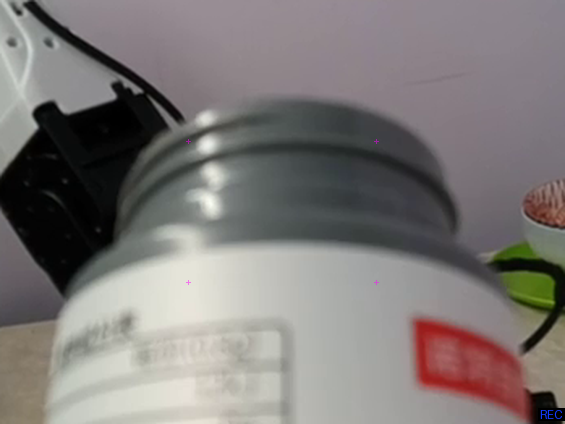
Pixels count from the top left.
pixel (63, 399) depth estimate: 3.0 inches.
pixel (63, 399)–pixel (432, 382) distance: 1.3 inches.
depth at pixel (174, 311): 2.7 inches.
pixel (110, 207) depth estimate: 13.0 inches.
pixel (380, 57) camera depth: 31.9 inches.
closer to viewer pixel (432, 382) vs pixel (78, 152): Pixel (432, 382).
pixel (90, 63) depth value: 14.4 inches.
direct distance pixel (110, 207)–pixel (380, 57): 20.8 inches.
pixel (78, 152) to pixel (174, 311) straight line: 11.0 inches.
